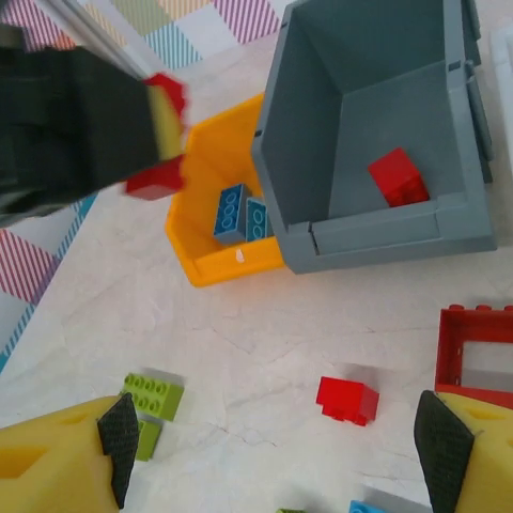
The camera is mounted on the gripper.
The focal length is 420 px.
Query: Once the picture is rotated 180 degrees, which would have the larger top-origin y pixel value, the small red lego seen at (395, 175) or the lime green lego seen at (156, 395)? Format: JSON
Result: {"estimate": "the small red lego"}
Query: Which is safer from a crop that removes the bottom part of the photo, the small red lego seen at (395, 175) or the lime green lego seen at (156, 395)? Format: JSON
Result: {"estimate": "the small red lego"}
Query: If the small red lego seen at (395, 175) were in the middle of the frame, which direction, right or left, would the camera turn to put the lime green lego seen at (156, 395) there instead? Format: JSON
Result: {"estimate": "left"}
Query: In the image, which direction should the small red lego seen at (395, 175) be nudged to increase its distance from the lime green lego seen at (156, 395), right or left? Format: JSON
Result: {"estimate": "right"}
